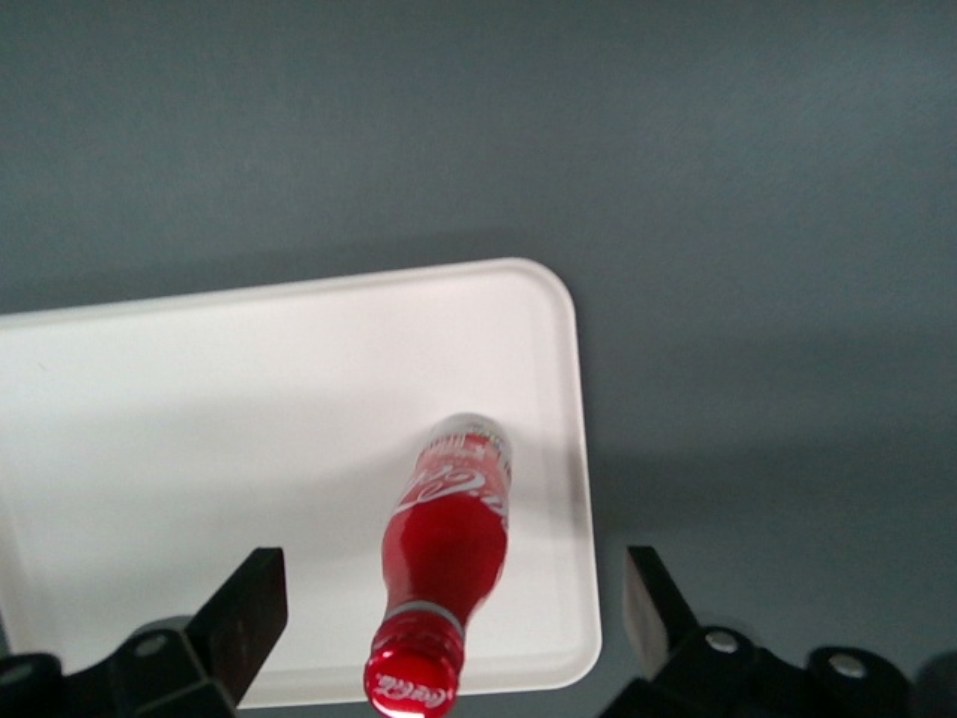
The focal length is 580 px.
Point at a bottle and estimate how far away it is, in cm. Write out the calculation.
Pixel: (446, 531)
Opposite edges: (381, 555), (497, 578)
Apparent size = sqrt((497 - 381)^2 + (578 - 555)^2) = 118 px
Actual size ≈ 4.4 cm
Depth = focal length * actual size / apparent size = 580 * 4.4 / 118 = 21.6 cm
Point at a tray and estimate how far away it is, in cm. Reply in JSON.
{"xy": [184, 433], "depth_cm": 34.8}
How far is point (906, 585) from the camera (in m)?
0.353
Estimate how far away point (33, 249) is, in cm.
33.3
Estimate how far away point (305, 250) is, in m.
0.328
